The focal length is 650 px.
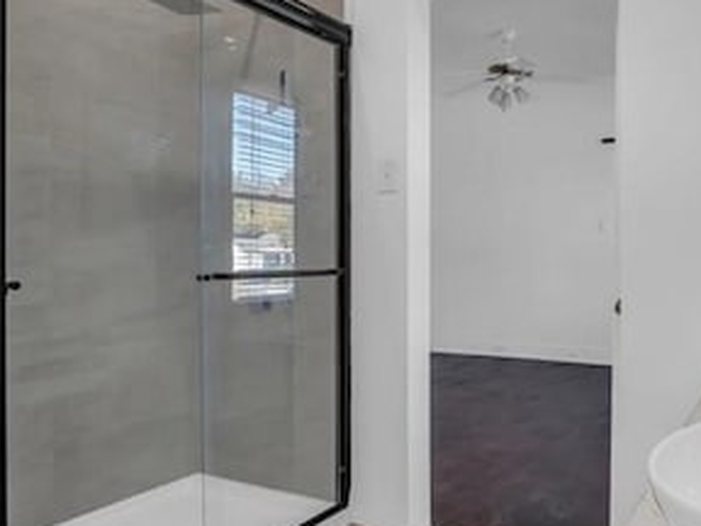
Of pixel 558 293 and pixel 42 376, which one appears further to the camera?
pixel 558 293

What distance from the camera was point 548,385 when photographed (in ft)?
16.3

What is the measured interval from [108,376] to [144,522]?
60cm

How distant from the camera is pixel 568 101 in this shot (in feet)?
19.3

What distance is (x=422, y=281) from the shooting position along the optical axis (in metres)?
2.55

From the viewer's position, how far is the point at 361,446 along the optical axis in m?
2.63

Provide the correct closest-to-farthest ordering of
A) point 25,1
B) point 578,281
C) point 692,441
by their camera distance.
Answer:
point 692,441 → point 25,1 → point 578,281

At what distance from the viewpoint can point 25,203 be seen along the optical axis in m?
2.62

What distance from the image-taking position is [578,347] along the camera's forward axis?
5.90 m

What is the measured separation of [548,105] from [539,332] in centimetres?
220

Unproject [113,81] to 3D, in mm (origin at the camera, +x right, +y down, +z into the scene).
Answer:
(-898, -726, 2851)

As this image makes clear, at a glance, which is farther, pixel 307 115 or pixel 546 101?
pixel 546 101

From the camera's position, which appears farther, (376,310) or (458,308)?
(458,308)

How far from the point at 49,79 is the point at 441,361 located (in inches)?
176

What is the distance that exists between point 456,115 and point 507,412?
3.38 meters

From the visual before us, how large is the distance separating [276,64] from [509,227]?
4.18 m

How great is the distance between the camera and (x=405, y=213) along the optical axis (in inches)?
98.4

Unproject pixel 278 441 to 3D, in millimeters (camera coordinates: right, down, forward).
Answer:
(-256, 731, 2775)

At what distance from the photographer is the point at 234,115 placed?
256 centimetres

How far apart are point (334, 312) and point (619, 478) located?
49.0 inches

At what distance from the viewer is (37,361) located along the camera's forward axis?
106 inches

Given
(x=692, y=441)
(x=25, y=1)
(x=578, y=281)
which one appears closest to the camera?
(x=692, y=441)

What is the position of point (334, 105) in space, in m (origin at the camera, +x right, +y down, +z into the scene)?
(-0.03, -0.62, 2.63)
